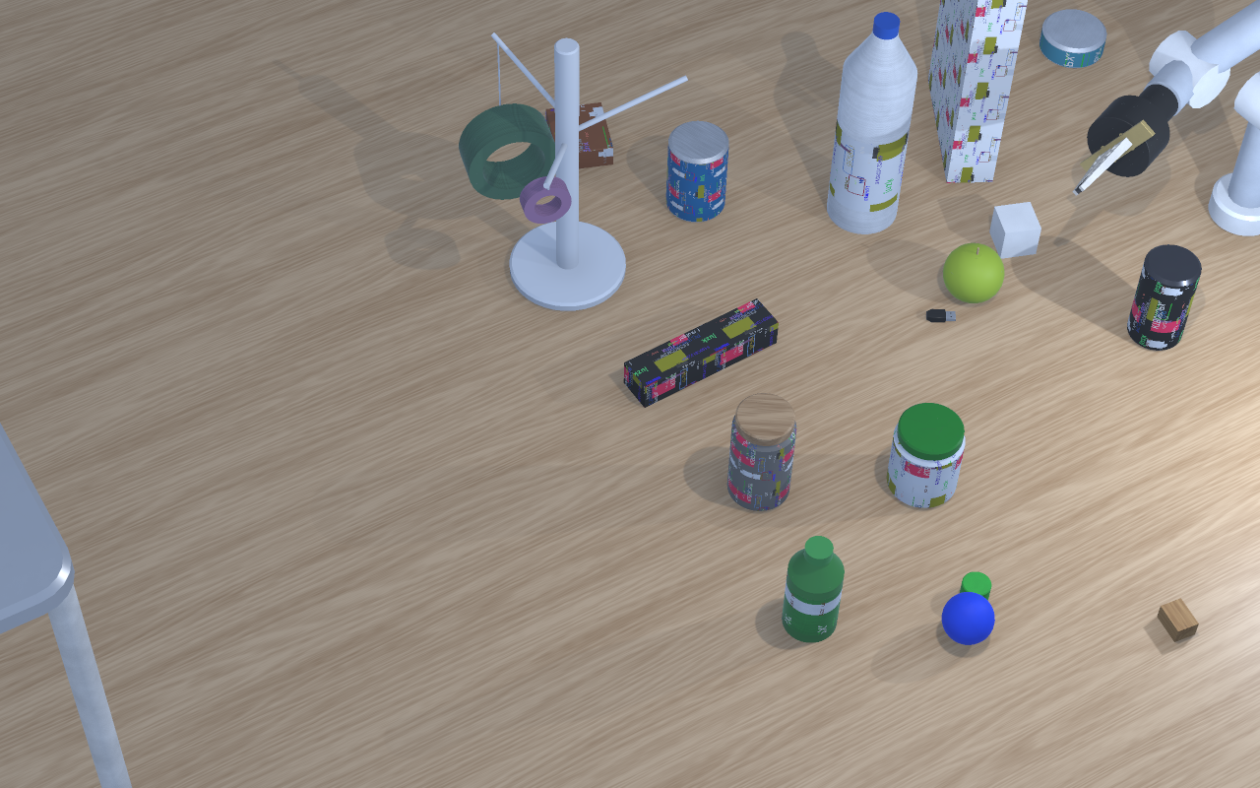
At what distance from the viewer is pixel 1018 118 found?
306.5cm

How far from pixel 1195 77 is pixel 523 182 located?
31.55 inches

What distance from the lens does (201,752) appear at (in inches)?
96.38

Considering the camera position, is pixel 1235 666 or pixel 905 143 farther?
pixel 905 143

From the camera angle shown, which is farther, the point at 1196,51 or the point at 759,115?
the point at 759,115

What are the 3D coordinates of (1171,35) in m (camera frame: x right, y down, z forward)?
(0.643, -0.425, 2.806)

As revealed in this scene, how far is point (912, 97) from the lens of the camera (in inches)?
109.45

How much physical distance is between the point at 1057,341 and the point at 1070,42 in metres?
0.493

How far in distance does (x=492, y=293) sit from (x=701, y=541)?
44.0 centimetres

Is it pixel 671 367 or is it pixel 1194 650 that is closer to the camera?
pixel 1194 650

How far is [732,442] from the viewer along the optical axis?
2.594m

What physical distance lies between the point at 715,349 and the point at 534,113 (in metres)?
0.350

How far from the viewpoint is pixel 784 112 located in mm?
3064

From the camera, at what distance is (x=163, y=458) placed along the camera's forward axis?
269.0 cm

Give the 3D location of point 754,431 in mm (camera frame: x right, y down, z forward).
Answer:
(135, 41, 2559)

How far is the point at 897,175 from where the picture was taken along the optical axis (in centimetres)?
287.2

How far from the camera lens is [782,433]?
2.558m
